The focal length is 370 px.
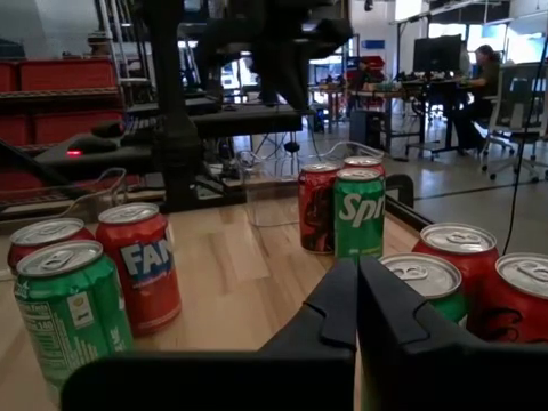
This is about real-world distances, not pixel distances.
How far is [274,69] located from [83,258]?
0.860 ft

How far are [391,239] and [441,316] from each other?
1.689 feet

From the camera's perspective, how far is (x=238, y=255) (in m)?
0.55

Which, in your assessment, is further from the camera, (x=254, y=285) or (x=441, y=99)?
(x=441, y=99)

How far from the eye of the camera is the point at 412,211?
0.62m

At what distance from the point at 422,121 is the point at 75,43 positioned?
156.97 inches

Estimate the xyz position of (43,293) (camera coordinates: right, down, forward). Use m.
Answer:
(-0.153, 0.059, 0.263)

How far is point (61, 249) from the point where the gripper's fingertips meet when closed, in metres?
0.26

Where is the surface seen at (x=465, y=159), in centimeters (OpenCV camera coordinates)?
(240.4, -58.1, 445.9)

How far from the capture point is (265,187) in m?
0.62

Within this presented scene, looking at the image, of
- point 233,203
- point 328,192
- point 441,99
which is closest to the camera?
point 328,192

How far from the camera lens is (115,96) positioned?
100.10 inches

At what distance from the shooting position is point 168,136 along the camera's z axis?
2.243ft

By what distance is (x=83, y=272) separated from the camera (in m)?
0.28

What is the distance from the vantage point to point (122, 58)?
2.89m

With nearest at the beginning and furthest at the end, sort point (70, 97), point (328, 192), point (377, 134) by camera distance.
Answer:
1. point (328, 192)
2. point (70, 97)
3. point (377, 134)

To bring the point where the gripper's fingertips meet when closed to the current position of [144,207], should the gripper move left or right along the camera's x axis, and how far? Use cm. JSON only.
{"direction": "left", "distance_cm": 15.0}

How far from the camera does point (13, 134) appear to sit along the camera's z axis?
2.51 metres

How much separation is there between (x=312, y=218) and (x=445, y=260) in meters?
0.29

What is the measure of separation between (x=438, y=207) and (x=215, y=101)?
8.236 ft

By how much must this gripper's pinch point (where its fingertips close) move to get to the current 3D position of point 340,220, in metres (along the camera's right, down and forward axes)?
(0.063, 0.000, 0.355)

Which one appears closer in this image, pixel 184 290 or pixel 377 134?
pixel 184 290

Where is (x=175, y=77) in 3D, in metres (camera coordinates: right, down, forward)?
(-0.169, -0.222, 0.664)

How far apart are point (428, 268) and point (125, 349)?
0.25m

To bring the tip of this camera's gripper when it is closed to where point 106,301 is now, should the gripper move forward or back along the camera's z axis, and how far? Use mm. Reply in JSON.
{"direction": "forward", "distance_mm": 181}

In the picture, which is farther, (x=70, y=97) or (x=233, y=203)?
(x=70, y=97)

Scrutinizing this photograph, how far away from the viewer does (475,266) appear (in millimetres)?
245
